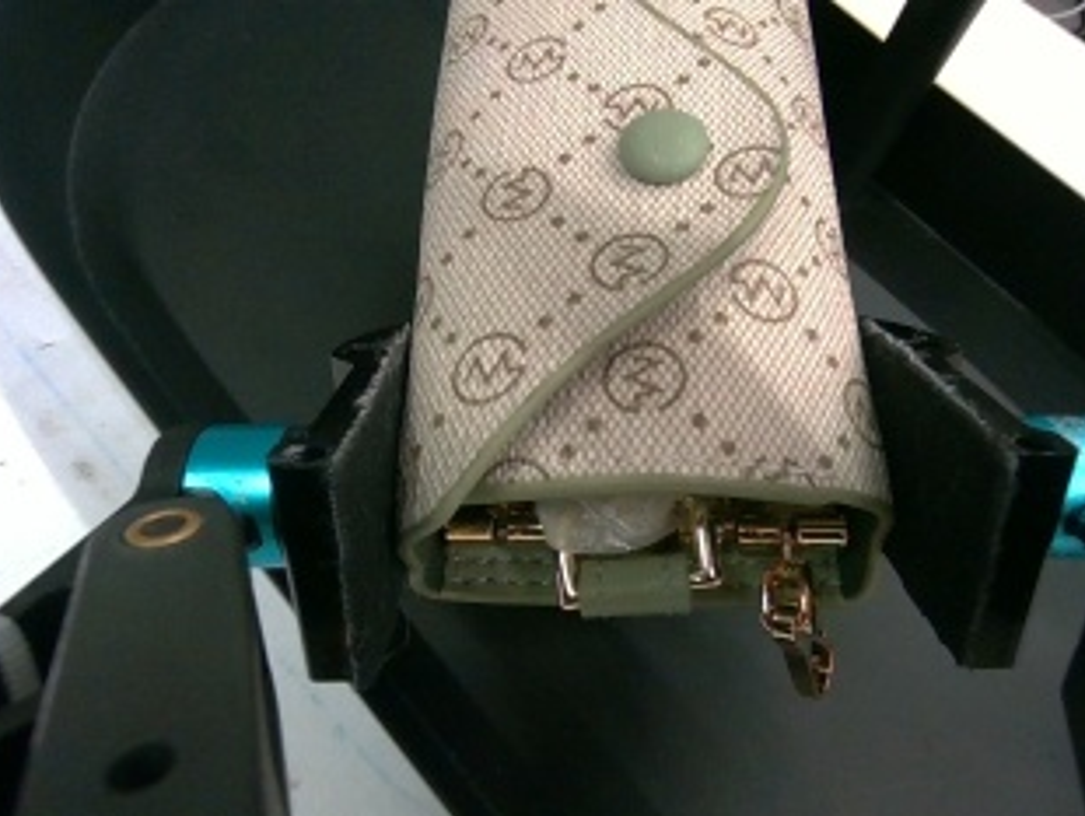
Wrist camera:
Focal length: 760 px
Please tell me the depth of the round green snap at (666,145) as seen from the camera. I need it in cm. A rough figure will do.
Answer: 9 centimetres.
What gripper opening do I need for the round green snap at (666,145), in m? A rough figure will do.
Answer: 0.01 metres.
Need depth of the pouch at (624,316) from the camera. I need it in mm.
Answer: 85 millimetres.
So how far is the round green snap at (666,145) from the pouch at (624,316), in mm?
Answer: 23 millimetres.
